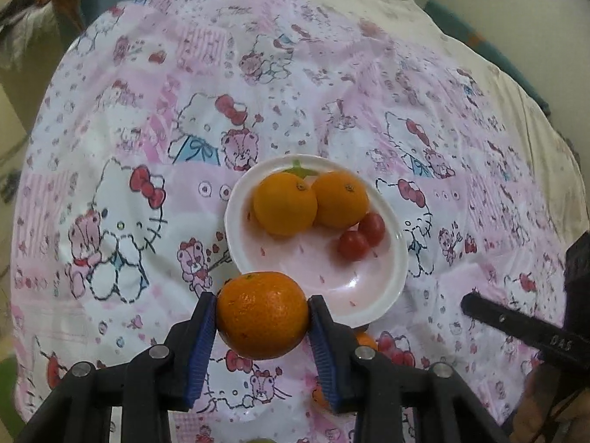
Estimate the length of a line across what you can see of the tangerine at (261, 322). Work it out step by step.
True size ≈ 3.7 cm
Edge pixels: (260, 271), (263, 360)
Size in the image = √((263 - 260)² + (360 - 271)²) = 89 px
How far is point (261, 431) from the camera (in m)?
0.18
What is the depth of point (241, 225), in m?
0.25
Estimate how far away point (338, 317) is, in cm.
22.1
